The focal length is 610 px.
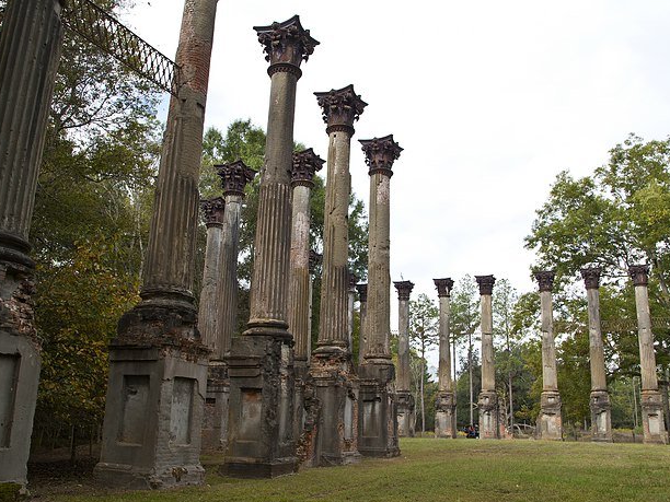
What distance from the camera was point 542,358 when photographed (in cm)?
3615

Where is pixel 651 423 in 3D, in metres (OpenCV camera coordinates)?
(16.99, 9.28, 32.03)

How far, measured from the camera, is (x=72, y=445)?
1449 centimetres

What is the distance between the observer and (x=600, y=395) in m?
33.1

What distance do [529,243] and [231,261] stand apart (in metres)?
23.6

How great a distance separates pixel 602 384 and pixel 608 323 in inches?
148

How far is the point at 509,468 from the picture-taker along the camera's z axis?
524 inches

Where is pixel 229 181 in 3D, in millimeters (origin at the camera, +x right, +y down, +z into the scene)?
(-3979, -2638, 23048)

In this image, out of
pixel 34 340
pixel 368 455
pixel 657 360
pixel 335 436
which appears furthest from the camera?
pixel 657 360

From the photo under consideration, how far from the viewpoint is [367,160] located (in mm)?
23023

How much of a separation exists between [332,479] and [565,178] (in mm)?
32676

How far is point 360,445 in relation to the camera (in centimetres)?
1881

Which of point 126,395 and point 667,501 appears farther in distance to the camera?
point 126,395

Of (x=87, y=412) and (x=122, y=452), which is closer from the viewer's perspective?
(x=122, y=452)

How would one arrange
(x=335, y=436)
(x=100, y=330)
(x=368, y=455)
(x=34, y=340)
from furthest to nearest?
(x=368, y=455) → (x=335, y=436) → (x=100, y=330) → (x=34, y=340)

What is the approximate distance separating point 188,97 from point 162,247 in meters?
2.96

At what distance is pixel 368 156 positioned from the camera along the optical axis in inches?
907

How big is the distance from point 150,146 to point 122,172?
835cm

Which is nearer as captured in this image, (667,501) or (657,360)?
(667,501)

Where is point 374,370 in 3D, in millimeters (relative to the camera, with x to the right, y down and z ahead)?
(1299, 3872, 19625)

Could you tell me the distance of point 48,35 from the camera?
850 cm

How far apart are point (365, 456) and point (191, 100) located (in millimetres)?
12015

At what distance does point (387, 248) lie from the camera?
2171 centimetres
